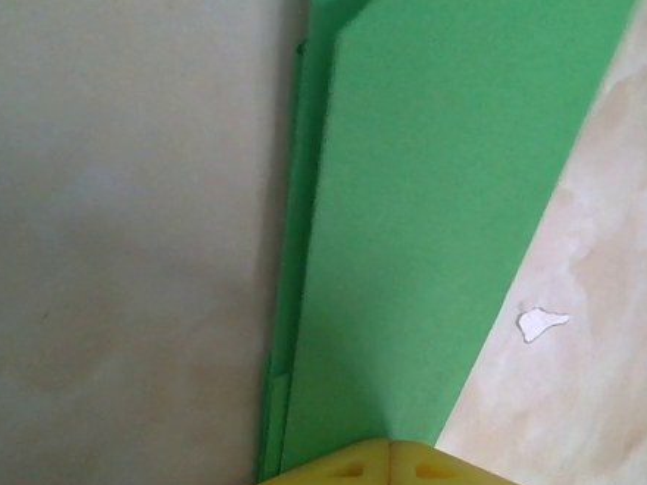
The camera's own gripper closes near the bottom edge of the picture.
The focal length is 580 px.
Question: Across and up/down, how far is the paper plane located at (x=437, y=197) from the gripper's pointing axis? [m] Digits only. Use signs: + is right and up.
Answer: 0.007, 0.044

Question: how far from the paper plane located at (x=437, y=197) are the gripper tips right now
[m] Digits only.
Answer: 0.045

